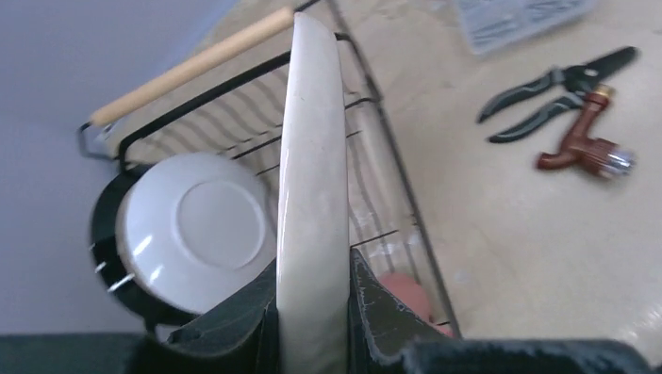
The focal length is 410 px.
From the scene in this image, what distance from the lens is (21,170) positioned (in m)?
0.56

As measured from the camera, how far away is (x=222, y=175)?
500mm

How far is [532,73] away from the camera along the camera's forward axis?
465mm

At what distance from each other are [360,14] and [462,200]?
0.947 feet

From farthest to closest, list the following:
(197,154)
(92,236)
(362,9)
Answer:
(362,9) > (197,154) > (92,236)

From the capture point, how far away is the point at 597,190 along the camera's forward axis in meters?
0.43

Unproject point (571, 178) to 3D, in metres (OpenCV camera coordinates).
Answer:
(0.266, -0.009, 0.439)

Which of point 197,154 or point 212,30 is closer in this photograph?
point 197,154

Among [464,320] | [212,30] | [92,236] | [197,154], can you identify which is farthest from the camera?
[212,30]

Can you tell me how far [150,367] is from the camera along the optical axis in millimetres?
36

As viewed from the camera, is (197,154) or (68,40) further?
(68,40)

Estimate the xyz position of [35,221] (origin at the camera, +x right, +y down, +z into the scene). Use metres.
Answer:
(-0.377, 0.045, 0.527)

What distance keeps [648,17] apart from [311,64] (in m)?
0.49

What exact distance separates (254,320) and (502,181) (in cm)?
44.2

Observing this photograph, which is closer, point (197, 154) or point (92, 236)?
point (92, 236)

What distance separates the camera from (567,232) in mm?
435

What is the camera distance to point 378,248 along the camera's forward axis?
1.671 feet

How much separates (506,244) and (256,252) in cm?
29.3

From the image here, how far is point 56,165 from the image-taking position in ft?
2.03

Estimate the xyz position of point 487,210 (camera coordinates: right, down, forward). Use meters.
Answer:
(0.182, 0.028, 0.468)

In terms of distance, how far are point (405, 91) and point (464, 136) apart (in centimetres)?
9.6

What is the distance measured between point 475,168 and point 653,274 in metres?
0.21

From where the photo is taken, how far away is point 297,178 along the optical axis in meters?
0.11
